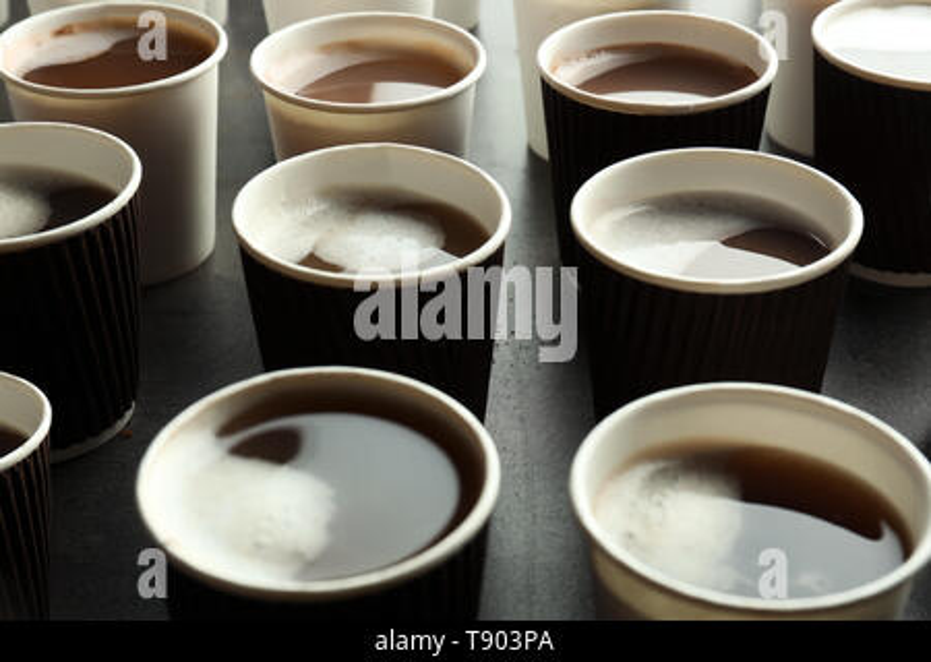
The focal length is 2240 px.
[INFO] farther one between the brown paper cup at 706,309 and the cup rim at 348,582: the brown paper cup
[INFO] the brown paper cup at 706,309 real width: 7.8 centimetres
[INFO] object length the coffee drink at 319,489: 7.2 centimetres
